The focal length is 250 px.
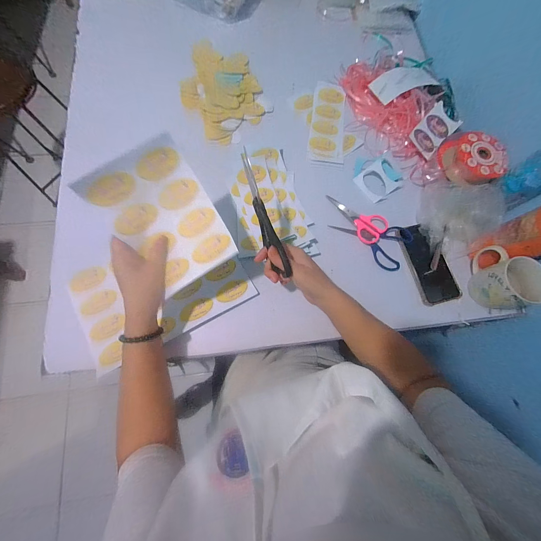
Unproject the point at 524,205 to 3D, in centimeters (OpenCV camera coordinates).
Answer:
(45.6, -11.6, 44.9)

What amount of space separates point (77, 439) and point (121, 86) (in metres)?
1.35

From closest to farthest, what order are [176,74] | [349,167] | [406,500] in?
[406,500] < [349,167] < [176,74]

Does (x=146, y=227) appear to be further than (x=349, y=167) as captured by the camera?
No

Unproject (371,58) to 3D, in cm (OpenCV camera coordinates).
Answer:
(26.7, -56.1, 66.2)

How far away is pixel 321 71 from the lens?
656mm

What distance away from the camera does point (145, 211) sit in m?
0.38

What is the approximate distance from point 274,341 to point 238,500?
0.26 meters

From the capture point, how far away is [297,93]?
2.063ft

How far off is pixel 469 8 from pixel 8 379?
208.9 centimetres

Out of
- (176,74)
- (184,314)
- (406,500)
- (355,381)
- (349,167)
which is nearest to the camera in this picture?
(406,500)

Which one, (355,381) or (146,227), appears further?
(146,227)

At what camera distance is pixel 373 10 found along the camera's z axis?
2.355 feet

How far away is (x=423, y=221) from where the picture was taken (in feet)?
1.74

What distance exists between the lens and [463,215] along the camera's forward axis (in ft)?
1.66

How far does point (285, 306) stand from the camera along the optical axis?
474mm

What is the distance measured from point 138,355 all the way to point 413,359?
1.304 ft

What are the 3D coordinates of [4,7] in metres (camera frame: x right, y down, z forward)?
(-1.444, -1.428, 1.357)

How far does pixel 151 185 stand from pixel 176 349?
26.9 cm

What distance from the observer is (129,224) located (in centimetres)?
36.8

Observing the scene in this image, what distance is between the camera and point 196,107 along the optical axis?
1.963ft

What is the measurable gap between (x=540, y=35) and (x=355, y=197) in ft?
1.45
